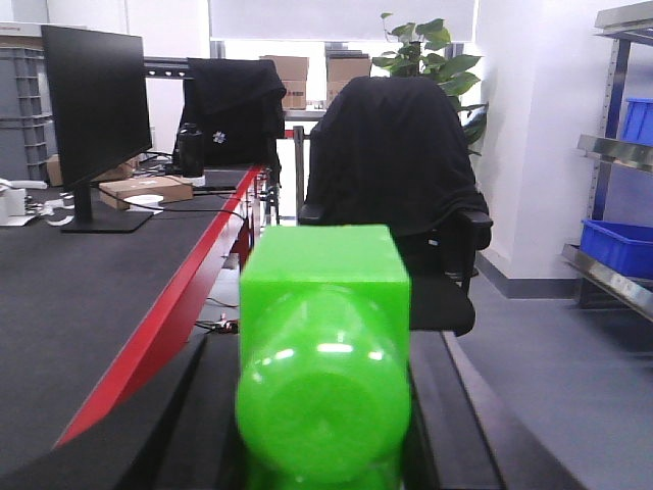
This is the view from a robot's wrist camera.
Input: how far away is the surface at <504, 71> from the camera in this shot
Output: 2.75 metres
Input: Can you see whether the bright green block near <325, 281> or the monitor near <98, 113> is farther from the camera?
Output: the monitor
Input: Which has the larger depth value, the surface at <494, 134> or the surface at <633, 30>?
Output: the surface at <494, 134>
Input: Compare the surface at <251, 106> with the surface at <107, 90>: which one is closer to the camera?
Output: the surface at <107, 90>
